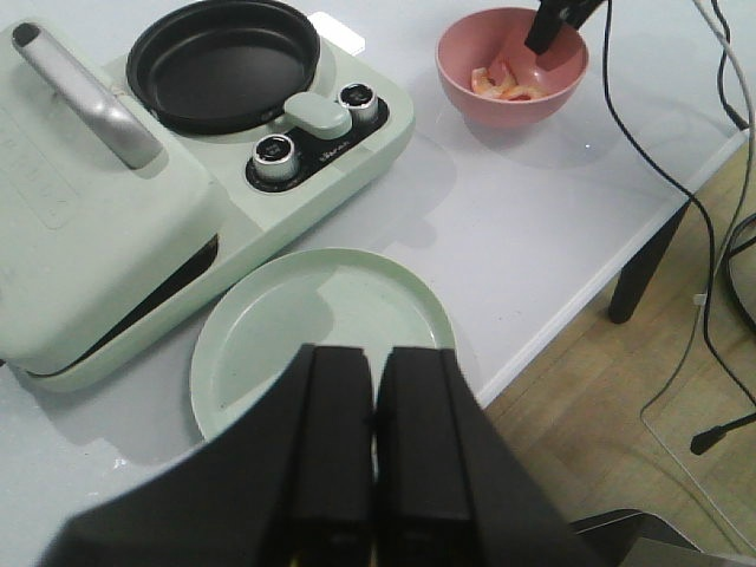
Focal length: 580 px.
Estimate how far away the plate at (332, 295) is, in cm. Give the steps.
Real size ≈ 17.7 cm
Edge pixels: (191, 363), (433, 293)
Apparent size = sqrt((433 - 191)^2 + (363 - 293)^2) = 252 px
Depth = focal length * real size / apparent size = 580 * 17.7 / 252 = 40.7 cm
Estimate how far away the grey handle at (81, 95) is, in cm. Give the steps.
Real size ≈ 2.2 cm
Edge pixels: (69, 107), (97, 81)
Apparent size = sqrt((97 - 69)^2 + (107 - 81)^2) = 38 px
Depth = focal length * real size / apparent size = 580 * 2.2 / 38 = 33.6 cm
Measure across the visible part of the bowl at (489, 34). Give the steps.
Real size ≈ 12.8 cm
Edge pixels: (437, 67), (586, 67)
Apparent size = 586 - 437 = 149 px
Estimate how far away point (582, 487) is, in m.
1.11
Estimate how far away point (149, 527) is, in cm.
6.2
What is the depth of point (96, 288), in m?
0.34
